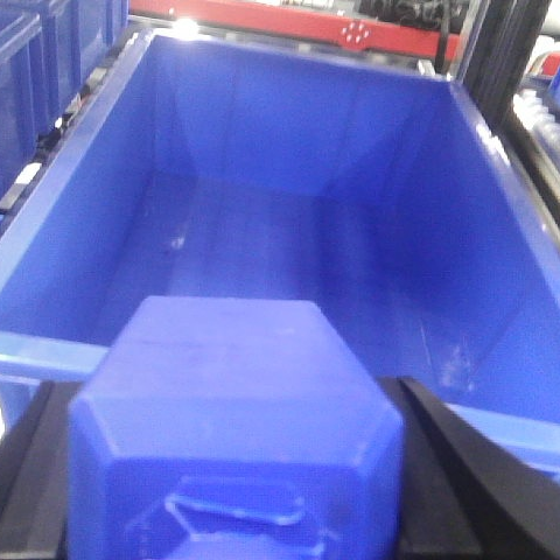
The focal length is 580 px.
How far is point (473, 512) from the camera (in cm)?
7.4
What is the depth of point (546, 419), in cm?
33.8
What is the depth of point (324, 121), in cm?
64.4
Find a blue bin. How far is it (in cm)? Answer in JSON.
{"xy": [215, 175], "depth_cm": 69.2}
